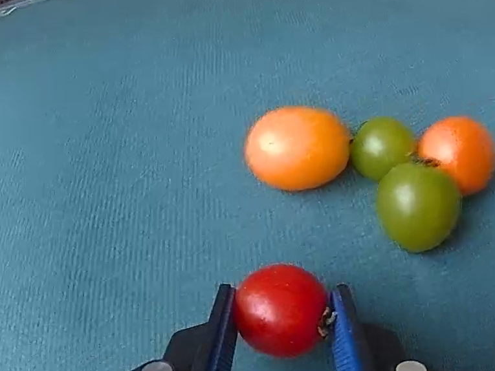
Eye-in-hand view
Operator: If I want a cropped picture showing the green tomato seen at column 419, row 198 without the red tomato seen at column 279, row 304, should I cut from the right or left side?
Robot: Left.
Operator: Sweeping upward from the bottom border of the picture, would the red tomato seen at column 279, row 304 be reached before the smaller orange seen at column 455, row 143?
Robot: Yes.
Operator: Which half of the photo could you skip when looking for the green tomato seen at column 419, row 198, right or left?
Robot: Left.
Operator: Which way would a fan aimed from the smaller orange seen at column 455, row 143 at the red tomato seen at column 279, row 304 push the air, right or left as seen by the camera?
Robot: Left.
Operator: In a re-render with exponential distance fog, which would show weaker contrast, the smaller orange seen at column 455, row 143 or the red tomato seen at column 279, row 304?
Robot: The smaller orange.
